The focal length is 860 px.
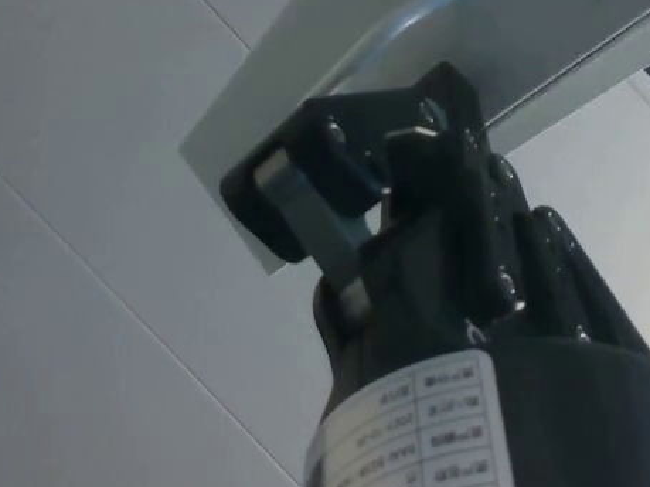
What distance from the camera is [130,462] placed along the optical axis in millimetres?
1333

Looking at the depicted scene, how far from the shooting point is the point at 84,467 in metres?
1.332

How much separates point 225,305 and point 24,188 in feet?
1.139

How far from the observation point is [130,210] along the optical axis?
130.3 cm

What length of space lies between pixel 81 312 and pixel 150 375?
0.469ft

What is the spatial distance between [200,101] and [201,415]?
1.576 ft

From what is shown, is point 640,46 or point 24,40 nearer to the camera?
point 640,46

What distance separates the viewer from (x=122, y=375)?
1322 mm

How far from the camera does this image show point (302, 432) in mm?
1337

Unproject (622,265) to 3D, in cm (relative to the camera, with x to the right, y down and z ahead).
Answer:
(45.2, 3.3, 131.8)

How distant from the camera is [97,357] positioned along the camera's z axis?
1318 mm

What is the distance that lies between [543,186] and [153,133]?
0.593 metres

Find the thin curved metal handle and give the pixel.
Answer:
(412, 19)

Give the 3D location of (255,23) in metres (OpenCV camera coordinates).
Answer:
(-0.104, -0.329, 1.281)

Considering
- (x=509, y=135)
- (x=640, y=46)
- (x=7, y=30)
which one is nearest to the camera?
(x=640, y=46)

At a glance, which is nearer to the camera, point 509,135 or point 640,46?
point 640,46

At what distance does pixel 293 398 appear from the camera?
1334 millimetres

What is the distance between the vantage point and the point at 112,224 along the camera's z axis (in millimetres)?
1304
